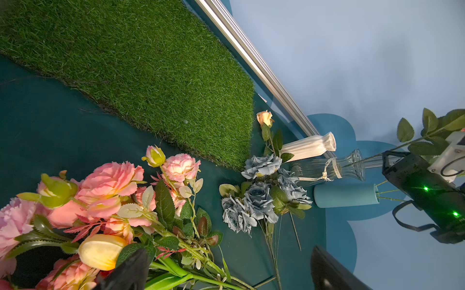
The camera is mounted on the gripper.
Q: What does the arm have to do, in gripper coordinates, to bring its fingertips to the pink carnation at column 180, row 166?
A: Left by 3.0 inches / down by 1.6 inches / forward by 6.2 inches
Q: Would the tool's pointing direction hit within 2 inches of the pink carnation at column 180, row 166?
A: No
